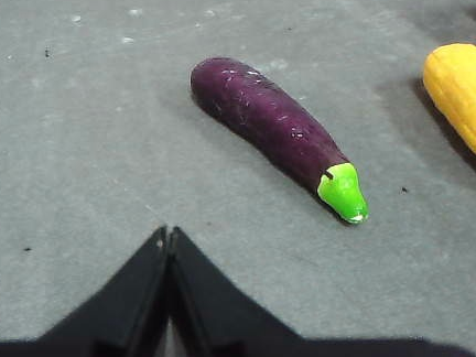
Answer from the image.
Width across the eggplant at (276, 134), please.
about 1.5 inches

The eggplant at (276, 134) is how far from the corn at (474, 108)?
about 4.8 inches

